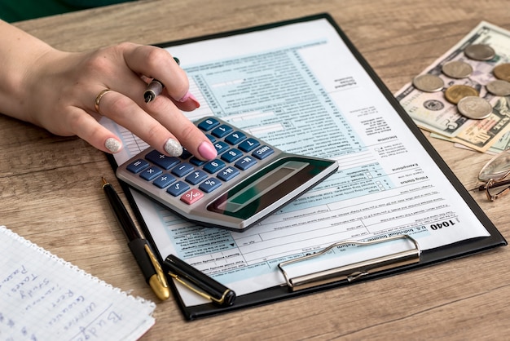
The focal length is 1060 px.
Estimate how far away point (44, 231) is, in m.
0.752
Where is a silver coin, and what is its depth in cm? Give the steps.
Position in the image: (474, 108)
Edges: (457, 104), (491, 110)
Apparent size = √((491 − 457)² + (110 − 104)²) = 35 px
Actual size ≈ 2.9 cm
Distance from the camera = focal length × actual size / apparent size = 1060 × 2.9 / 35 = 87.8 cm
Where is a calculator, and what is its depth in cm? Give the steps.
Position in the image: (226, 179)
Edges: (120, 179), (336, 169)
Apparent size = √((336 − 120)² + (179 − 169)²) = 216 px
Actual size ≈ 15.6 cm
Distance from the camera = focal length × actual size / apparent size = 1060 × 15.6 / 216 = 76.6 cm
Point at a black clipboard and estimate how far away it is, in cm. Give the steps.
Position in the image: (379, 264)
Edges: (128, 199), (483, 212)
Apparent size = √((483 − 128)² + (212 − 199)²) = 355 px
Actual size ≈ 24.3 cm
Distance from the camera = focal length × actual size / apparent size = 1060 × 24.3 / 355 = 72.6 cm
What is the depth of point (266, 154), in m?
0.782
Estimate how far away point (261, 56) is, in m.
0.935
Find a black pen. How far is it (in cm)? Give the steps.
Position in the image: (138, 245)
Edges: (103, 178), (166, 298)
Apparent size = √((166 − 103)² + (298 − 178)²) = 136 px
Actual size ≈ 9.3 cm
Distance from the camera = focal length × actual size / apparent size = 1060 × 9.3 / 136 = 72.5 cm
